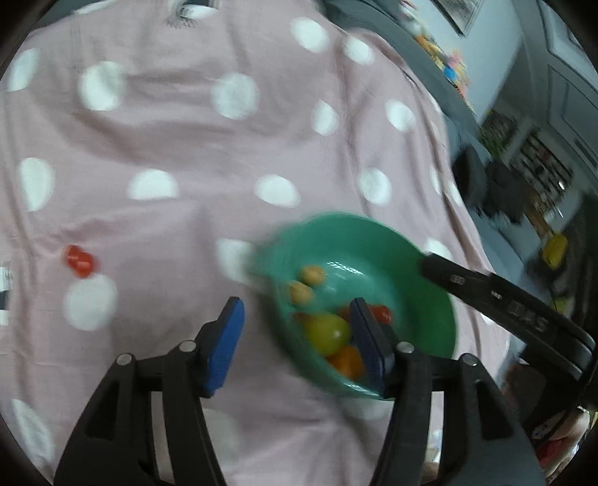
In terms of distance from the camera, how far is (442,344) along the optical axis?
0.20 meters

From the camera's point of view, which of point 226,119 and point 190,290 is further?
point 226,119

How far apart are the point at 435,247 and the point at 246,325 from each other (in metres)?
0.41

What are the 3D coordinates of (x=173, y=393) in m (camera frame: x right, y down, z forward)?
(-0.037, 0.044, 0.049)

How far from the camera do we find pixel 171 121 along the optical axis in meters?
0.24

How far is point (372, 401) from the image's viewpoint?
0.19m

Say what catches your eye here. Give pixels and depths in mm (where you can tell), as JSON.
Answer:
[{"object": "bowl", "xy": [398, 261], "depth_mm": 283}, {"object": "red fruits", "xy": [79, 261]}]

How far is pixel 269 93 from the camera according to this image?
30.3 cm

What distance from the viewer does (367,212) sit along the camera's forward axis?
42.5 centimetres

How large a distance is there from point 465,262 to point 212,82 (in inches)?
23.16

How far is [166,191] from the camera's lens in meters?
0.28

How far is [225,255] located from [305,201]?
211 millimetres

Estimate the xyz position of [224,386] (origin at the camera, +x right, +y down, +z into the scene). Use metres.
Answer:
(-0.065, 0.123, 0.164)

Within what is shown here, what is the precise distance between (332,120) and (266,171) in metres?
0.18

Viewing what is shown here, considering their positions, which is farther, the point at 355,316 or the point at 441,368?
the point at 355,316

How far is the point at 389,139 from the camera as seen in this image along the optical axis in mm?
426

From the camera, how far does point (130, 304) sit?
0.599ft
